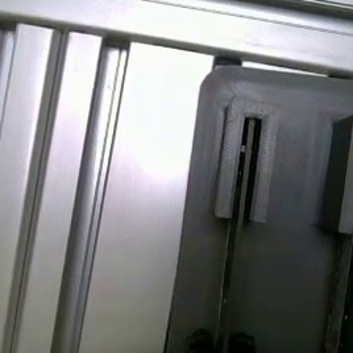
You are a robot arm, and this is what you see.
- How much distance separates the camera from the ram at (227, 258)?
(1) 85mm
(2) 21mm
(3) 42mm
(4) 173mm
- 4
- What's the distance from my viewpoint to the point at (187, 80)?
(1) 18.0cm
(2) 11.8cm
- 1
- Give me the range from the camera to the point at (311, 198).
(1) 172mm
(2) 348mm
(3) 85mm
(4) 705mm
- 1
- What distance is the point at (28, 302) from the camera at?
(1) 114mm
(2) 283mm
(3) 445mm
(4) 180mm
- 4
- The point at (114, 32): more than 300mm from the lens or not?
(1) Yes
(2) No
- 2
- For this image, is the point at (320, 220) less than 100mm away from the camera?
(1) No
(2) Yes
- 1
